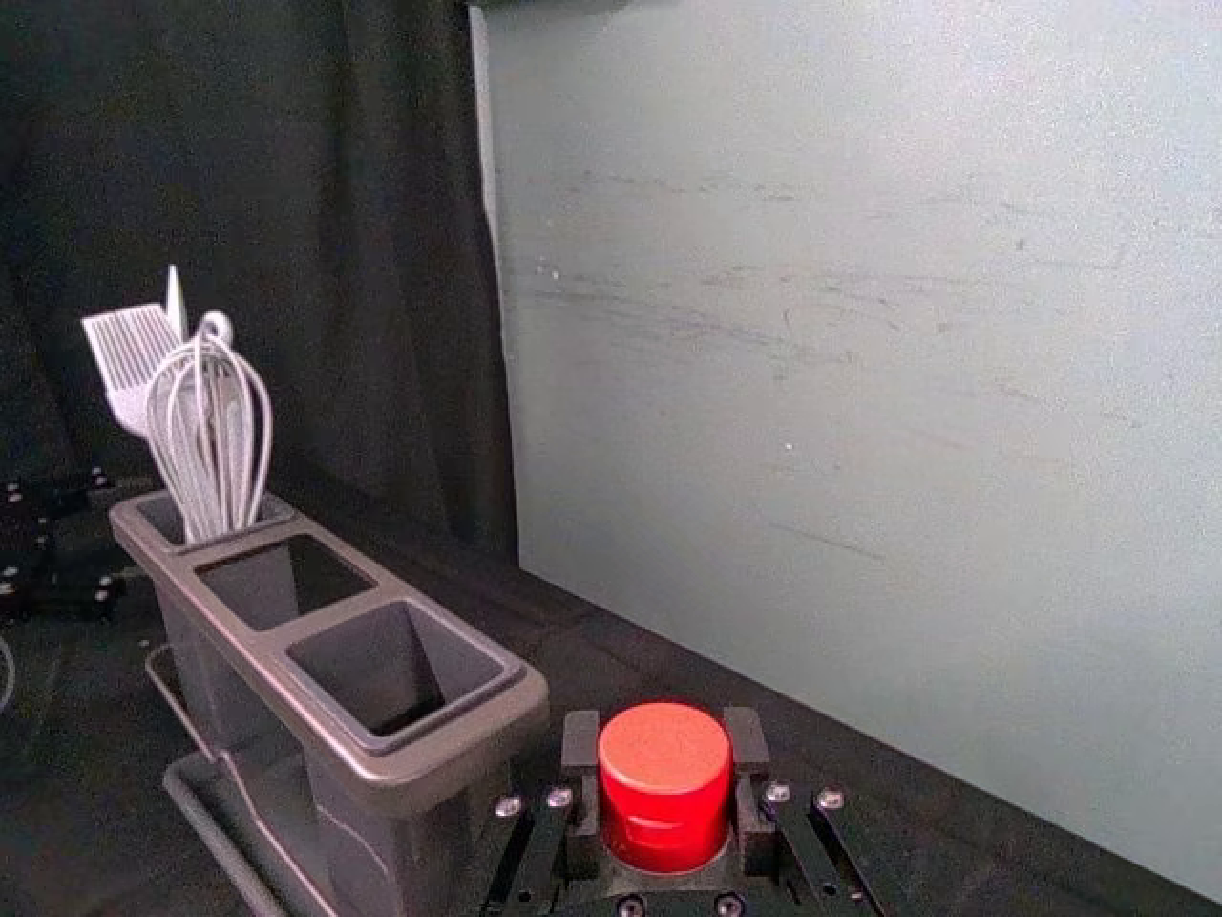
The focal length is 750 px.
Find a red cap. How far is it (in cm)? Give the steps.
Position in the image: (665, 767)
Edge pixels: (665, 702), (665, 874)
Apparent size = 874 - 702 = 172 px
Real size ~ 2.8 cm
Distance from the camera = focal length * real size / apparent size = 750 * 2.8 / 172 = 12.2 cm
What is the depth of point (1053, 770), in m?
0.668
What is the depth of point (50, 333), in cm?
74.8
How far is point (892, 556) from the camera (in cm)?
71.0
